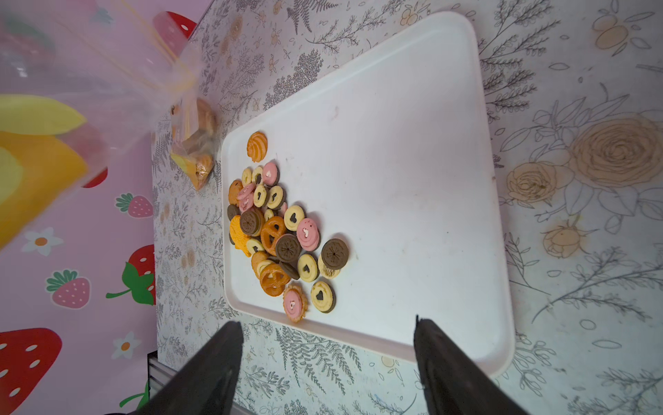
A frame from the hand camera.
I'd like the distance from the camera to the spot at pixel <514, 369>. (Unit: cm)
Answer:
16.5
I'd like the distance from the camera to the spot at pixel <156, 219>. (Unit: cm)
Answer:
65.7
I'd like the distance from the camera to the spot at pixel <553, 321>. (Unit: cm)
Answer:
15.2
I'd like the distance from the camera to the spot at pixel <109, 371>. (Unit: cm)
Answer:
59.4
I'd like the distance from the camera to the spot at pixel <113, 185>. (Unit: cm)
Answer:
66.8
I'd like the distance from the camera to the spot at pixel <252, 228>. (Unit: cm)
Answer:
31.4
